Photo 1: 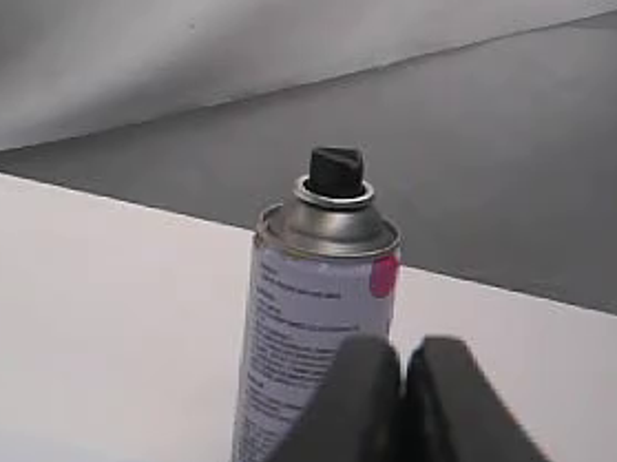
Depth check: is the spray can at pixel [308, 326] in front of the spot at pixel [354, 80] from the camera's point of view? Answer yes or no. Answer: yes
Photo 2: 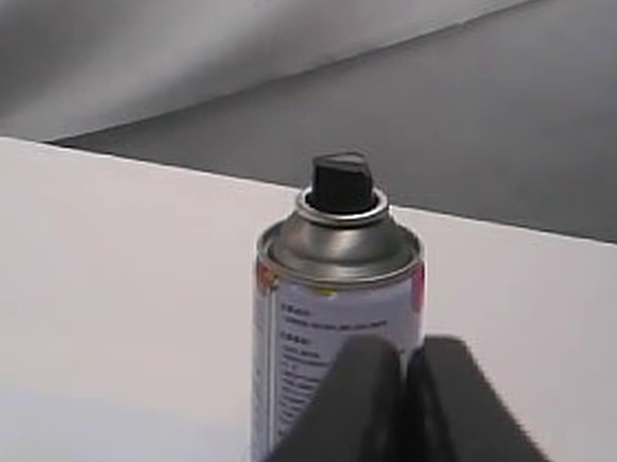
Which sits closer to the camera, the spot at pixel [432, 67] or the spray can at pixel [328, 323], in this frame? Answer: The spray can at pixel [328, 323] is closer to the camera.
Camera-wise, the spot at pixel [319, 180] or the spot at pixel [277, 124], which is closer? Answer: The spot at pixel [319, 180] is closest.
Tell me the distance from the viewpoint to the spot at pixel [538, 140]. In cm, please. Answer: The spot at pixel [538, 140] sits about 100 cm away.
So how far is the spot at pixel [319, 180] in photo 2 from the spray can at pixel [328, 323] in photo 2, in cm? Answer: Around 5 cm, point to point.
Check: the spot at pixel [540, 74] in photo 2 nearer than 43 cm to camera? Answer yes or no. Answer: no
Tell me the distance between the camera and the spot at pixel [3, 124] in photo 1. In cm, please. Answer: About 107 cm.
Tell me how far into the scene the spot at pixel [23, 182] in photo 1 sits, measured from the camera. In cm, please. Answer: Approximately 81 cm.
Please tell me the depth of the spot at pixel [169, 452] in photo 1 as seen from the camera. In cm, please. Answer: Its depth is about 52 cm.
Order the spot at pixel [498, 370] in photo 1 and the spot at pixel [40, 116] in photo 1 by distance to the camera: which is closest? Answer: It looks like the spot at pixel [498, 370] in photo 1 is nearer.
